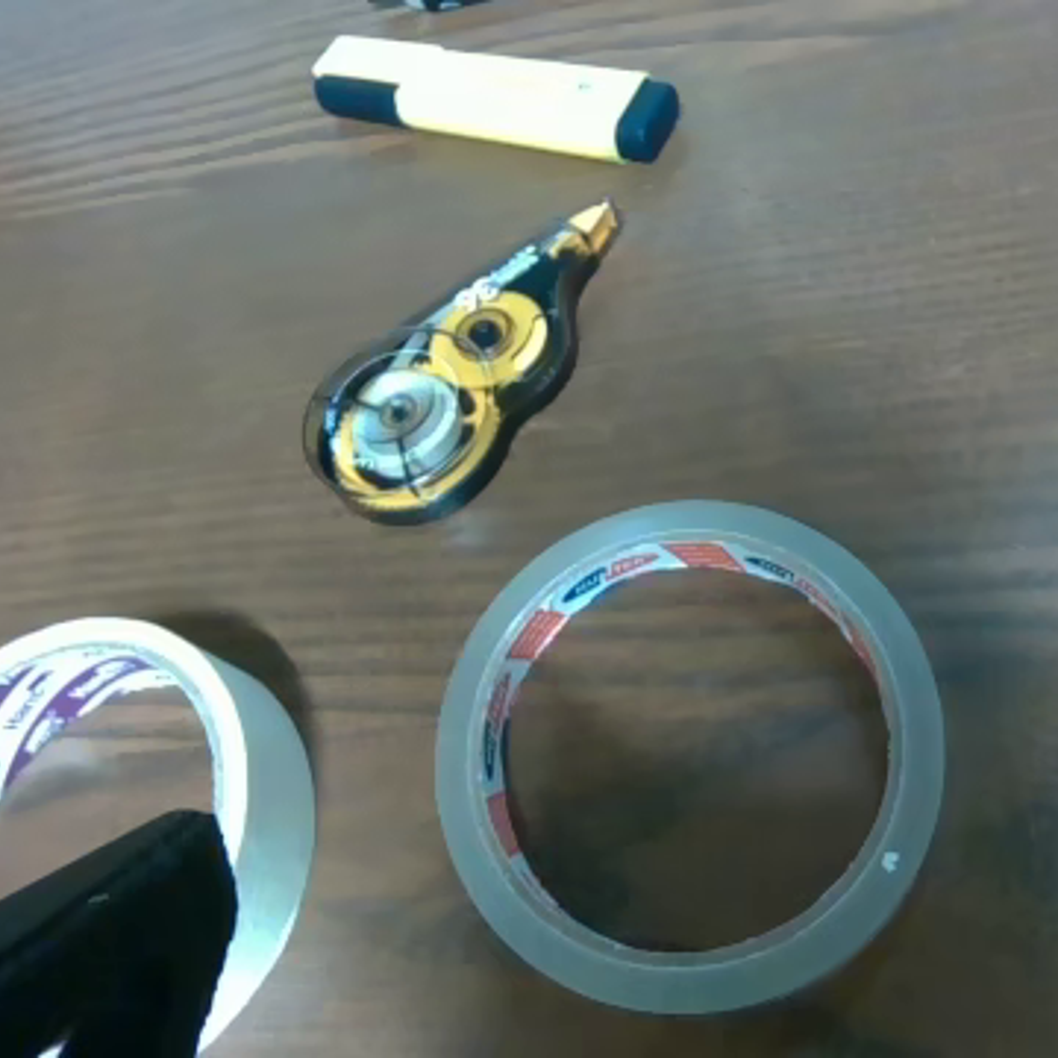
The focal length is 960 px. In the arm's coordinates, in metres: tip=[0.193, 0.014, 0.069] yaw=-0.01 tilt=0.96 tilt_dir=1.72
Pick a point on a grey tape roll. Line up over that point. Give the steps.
Grey tape roll: at (695, 533)
Spot straight below the gripper: (747, 935)
Gap right in the picture ≈ -0.008 m
Gap up in the picture ≈ 0.075 m
Picture right, in the arm's axes = (cos(yaw), sin(yaw)) = (cos(-0.01), sin(-0.01)) = (1.000, -0.010)
Picture up, in the arm's axes = (-sin(yaw), cos(yaw)) = (0.010, 1.000)
Move = gap right × picture right + gap up × picture up = -0.008 × (1.000, -0.010) + 0.075 × (0.010, 1.000) = (-0.007, 0.075) m
Target = tip + move = (0.193, 0.014) + (-0.007, 0.075) = (0.186, 0.089) m
Length of the move = √((-0.007)² + 0.075²) = 0.075 m
Already lined up (within 0.02 m)? 0.075 ≥ 0.02, so no
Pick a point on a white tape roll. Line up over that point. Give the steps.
White tape roll: at (95, 659)
Spot straight below the gripper: (747, 935)
Gap right in the picture ≈ -0.139 m
Gap up in the picture ≈ 0.055 m
Picture right, in the arm's axes = (cos(yaw), sin(yaw)) = (cos(-0.01), sin(-0.01)) = (1.000, -0.010)
Picture up, in the arm's axes = (-sin(yaw), cos(yaw)) = (0.010, 1.000)
Move = gap right × picture right + gap up × picture up = -0.139 × (1.000, -0.010) + 0.055 × (0.010, 1.000) = (-0.138, 0.056) m
Target = tip + move = (0.193, 0.014) + (-0.138, 0.056) = (0.055, 0.070) m
Length of the move = √((-0.138)² + 0.056²) = 0.149 m
Already lined up (within 0.02 m)? 0.149 ≥ 0.02, so no
